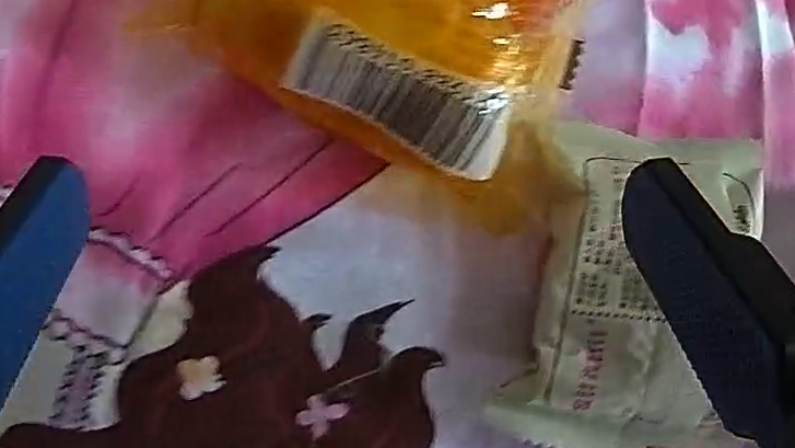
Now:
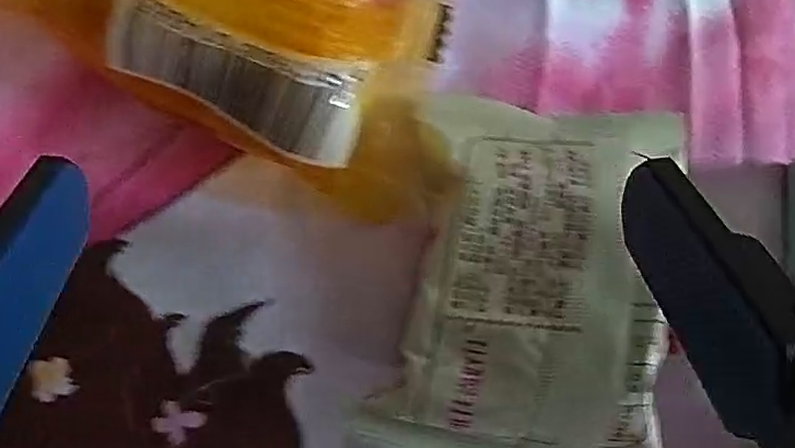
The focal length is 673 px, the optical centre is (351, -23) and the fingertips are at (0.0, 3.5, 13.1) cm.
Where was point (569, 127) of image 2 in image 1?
[668, 149]
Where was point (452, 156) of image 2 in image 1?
[574, 172]
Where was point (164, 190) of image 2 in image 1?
[313, 200]
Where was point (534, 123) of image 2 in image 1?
[638, 145]
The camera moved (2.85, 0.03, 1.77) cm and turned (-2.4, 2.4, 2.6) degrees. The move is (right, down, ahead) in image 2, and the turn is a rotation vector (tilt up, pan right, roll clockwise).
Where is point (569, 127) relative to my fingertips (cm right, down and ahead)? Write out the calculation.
Match in image 1: (668, 149)
Lens distortion: too large to triangulate
Depth ≈ 14.7 cm
Right of the camera ≈ 5.0 cm
Down from the camera ≈ 3.5 cm
Offset = (right, down, depth) − fingertips = (5.0, 3.5, 14.7) − (0.0, 3.5, 13.1) = (5.0, 0.0, 1.6) cm
If I closed now, would that point be between the fingertips? no
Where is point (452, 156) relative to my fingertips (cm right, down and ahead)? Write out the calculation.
Match in image 1: (574, 172)
Lens distortion: too large to triangulate
Depth ≈ 14.0 cm
Right of the camera = (x − centre x) × depth / focal length = (452 − 351) × 14.0 / 673 = 2.1 cm
Down from the camera = (y − centre y) × depth / focal length = (156 − (-23)) × 14.0 / 673 = 3.7 cm
Offset = (right, down, depth) − fingertips = (2.1, 3.7, 14.0) − (0.0, 3.5, 13.1) = (2.1, 0.2, 0.9) cm
If I closed now, would that point be between the fingertips? maybe
